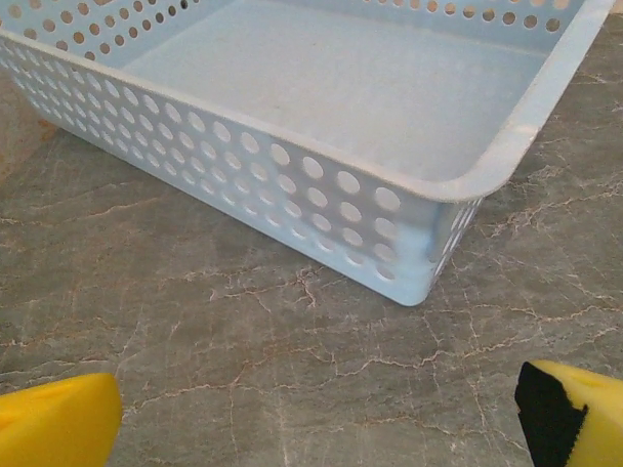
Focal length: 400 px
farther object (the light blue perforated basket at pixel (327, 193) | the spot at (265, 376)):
spot at (265, 376)
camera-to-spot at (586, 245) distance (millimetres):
188
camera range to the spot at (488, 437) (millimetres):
143
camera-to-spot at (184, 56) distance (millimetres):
346
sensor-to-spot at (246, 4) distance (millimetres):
402
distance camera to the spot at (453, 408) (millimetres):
150
